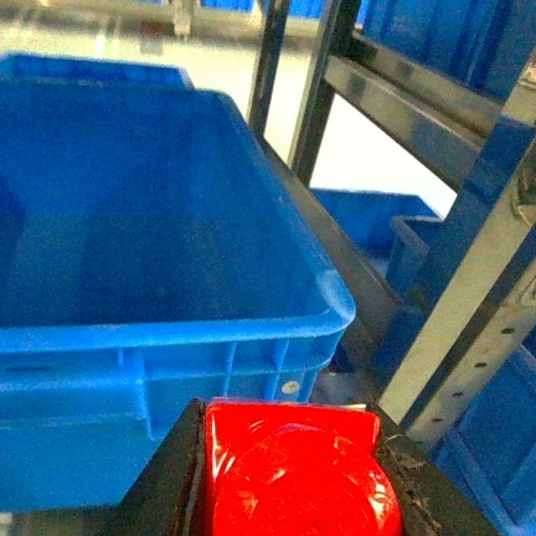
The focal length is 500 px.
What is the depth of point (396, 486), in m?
0.076
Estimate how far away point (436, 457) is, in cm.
62.0
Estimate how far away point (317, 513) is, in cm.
6.8
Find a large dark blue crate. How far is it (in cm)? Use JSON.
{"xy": [75, 248], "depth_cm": 58.6}
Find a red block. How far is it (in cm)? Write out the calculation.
Position in the image: (295, 503)
Edge pixels: (205, 497), (397, 503)
Apparent span = sqrt((397 - 205)^2 + (503 - 497)^2) = 192 px
True span: about 2.8 cm
Distance from the camera = focal length * true span / apparent span = 500 * 2.8 / 192 = 7.3 cm
